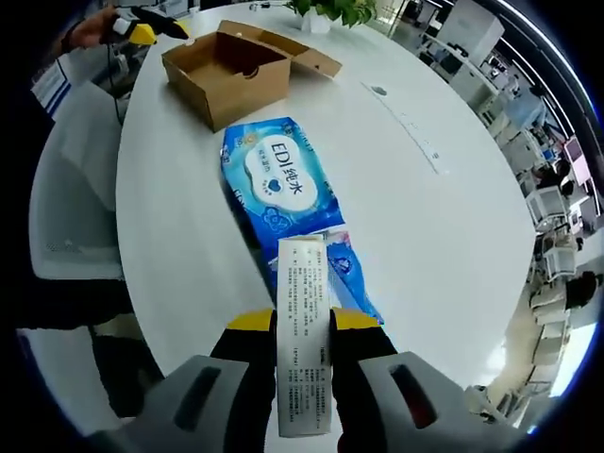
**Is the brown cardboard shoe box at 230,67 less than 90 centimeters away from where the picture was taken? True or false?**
True

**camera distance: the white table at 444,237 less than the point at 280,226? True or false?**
False

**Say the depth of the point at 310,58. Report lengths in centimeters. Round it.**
26 centimeters

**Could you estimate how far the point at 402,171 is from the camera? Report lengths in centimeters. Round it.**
31 centimeters

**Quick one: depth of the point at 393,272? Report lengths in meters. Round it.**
0.25 meters

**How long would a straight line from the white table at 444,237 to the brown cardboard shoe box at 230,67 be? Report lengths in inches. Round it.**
23 inches

